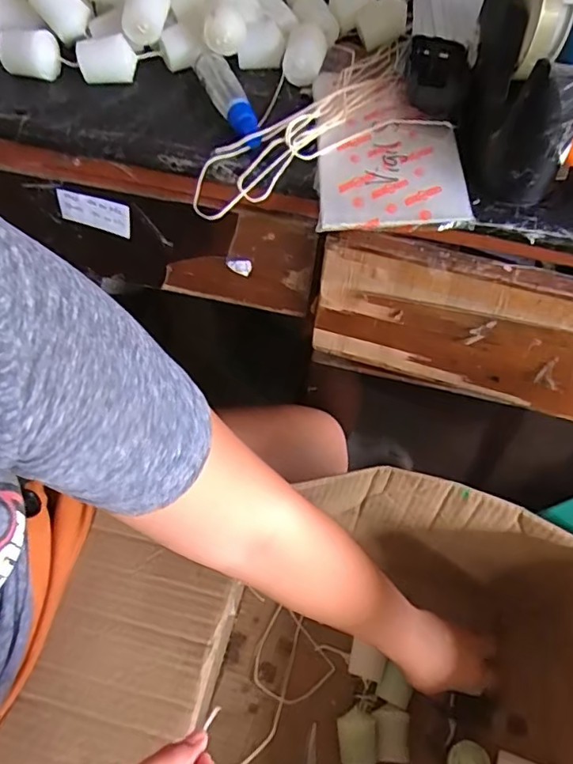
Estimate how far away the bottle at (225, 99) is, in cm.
46.7
